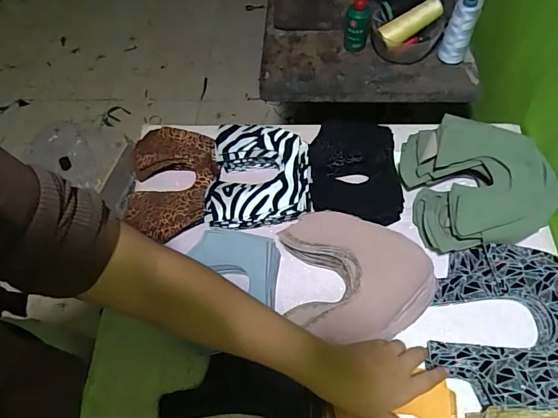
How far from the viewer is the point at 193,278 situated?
0.36m

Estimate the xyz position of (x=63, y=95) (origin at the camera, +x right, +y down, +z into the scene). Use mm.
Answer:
(-905, -479, 1712)

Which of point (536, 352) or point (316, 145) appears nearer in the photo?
point (536, 352)

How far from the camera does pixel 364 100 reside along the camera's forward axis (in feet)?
2.39

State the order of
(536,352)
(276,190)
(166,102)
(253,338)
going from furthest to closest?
(166,102), (276,190), (536,352), (253,338)

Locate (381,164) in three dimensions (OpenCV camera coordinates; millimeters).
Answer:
(153, -66, 605)

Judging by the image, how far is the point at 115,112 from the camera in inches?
65.84

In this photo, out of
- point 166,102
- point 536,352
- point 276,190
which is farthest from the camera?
point 166,102

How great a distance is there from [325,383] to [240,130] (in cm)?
38.3

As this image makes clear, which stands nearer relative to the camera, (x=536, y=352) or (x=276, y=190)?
(x=536, y=352)

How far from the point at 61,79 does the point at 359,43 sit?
1.53m

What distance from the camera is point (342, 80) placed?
2.415 feet

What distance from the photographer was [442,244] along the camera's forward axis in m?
0.52

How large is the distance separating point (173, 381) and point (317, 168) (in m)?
0.35

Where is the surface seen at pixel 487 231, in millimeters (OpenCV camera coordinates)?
(258, 27, 503)

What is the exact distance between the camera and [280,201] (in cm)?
56.3

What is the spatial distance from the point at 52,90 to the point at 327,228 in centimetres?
166.2

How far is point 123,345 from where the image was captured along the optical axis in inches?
19.79

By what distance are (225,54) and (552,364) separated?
1741mm

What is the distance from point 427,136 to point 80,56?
180.2 cm

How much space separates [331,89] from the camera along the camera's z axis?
2.362 feet

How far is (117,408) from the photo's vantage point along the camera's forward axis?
1.584 feet
